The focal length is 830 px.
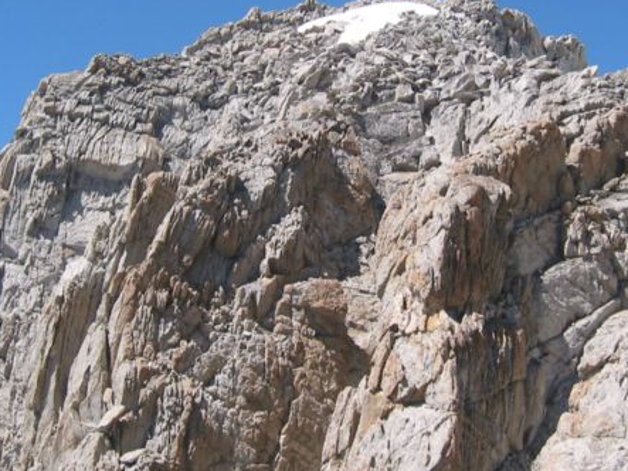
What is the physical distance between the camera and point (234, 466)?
96.1ft

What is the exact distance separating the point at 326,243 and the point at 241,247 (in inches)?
132

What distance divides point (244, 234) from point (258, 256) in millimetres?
1051

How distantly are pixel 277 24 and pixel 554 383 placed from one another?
3385 centimetres

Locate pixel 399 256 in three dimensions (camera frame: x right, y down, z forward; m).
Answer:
(3.11, 0.74, 30.15)

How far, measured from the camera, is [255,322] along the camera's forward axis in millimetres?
31203

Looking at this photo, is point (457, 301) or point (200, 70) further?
point (200, 70)

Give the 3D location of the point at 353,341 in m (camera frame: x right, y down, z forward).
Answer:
(1.47, 3.84, 30.50)

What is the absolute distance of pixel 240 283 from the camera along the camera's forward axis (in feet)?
106

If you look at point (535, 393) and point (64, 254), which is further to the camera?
point (64, 254)

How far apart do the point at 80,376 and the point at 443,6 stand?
37.4 meters

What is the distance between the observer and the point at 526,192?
30083 millimetres

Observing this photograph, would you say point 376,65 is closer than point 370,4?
Yes

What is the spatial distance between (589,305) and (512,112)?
10636 millimetres

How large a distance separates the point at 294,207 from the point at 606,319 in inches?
495

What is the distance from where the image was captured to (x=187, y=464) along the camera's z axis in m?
29.2

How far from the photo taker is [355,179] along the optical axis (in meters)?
34.5

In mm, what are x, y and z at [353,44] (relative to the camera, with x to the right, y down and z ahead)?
(2305, -11084, 47450)

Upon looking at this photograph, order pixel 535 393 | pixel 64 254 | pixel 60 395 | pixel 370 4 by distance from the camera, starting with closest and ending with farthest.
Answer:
pixel 535 393 → pixel 60 395 → pixel 64 254 → pixel 370 4

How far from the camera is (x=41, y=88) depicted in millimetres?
44464

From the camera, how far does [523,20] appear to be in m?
56.8

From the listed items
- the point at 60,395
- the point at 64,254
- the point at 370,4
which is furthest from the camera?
the point at 370,4

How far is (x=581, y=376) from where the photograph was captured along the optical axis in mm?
26521
